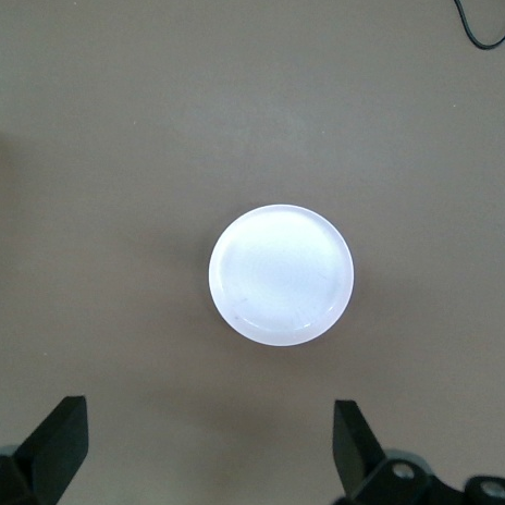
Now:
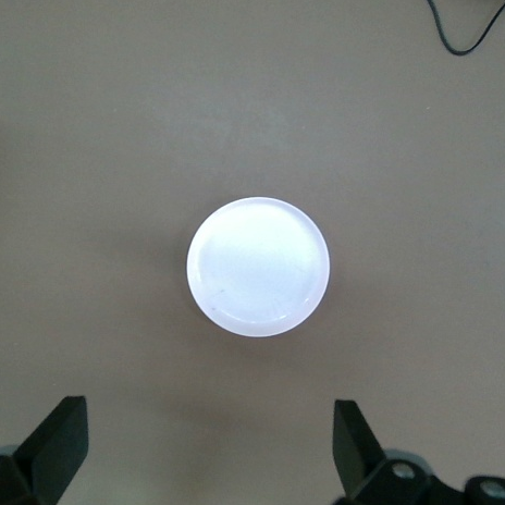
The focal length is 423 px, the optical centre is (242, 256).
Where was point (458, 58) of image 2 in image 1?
[485, 52]
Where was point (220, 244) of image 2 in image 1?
[241, 252]
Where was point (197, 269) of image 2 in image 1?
[219, 278]
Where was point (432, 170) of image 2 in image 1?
[460, 170]
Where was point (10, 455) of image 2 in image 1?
on the gripper
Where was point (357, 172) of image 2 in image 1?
[380, 175]
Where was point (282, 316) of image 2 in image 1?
[306, 324]
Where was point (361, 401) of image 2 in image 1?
[389, 406]
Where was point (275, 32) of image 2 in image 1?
[292, 36]
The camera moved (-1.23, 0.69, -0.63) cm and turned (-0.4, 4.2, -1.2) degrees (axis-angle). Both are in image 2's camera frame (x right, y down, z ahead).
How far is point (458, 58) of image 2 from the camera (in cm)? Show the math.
Match in image 1: (485, 52)
Lens distortion: small
Corrected for the turn = (485, 52) rotated by (0.4, -4.2, 1.2) degrees = (450, 61)
Disparity in x = 450 - 458 = -8 px, too small to triangulate
Depth by eye ≈ 52.4 cm
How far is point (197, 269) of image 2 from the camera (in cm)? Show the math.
Match in image 1: (219, 278)
Lens distortion: small
Corrected for the turn = (219, 278) rotated by (0.4, -4.2, 1.2) degrees = (187, 274)
Disparity in x = 187 - 197 = -10 px
Pixels from centre = 187 - 242 = -55 px
Depth = (focal length · move right - pixels from centre · move ahead) / disparity = (423 · (-1.23) - (-55) · (-0.63)) / (-10) = (-520.29 - 34.65) / (-10) = -554.94 / (-10) = 55.5 cm
